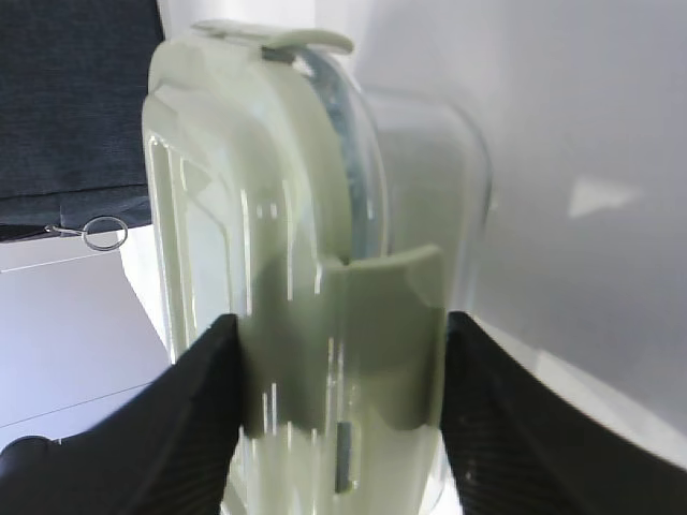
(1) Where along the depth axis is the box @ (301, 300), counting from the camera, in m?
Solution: 0.09
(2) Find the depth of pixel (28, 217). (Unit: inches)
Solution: 14
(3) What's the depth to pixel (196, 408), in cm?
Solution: 8
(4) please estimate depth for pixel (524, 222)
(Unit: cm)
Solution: 12
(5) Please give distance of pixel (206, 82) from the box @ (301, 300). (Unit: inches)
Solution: 2
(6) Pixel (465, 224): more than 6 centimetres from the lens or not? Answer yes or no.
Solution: yes
